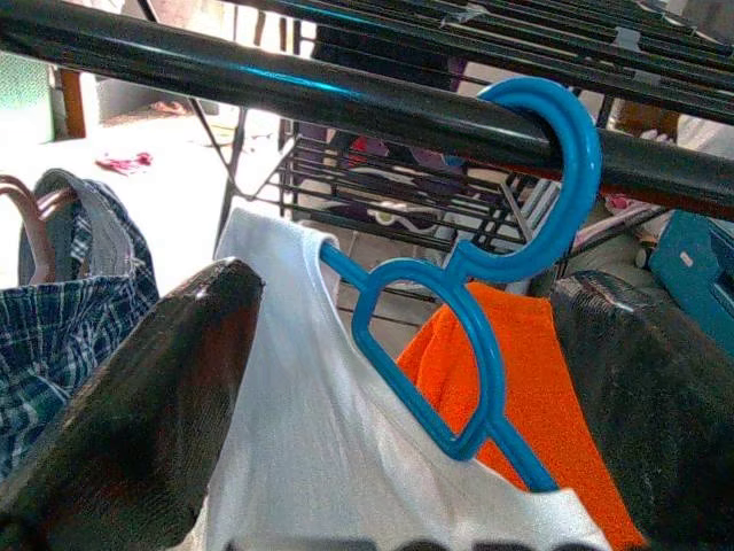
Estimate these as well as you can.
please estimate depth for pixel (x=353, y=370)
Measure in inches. 8.8 in
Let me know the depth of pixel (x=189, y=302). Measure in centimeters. 7.5 cm
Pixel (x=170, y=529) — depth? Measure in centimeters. 6.8 cm
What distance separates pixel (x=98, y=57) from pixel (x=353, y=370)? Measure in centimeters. 16.2 cm
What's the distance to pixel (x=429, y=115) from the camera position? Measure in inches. 6.1 in
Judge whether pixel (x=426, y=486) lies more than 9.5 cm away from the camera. yes
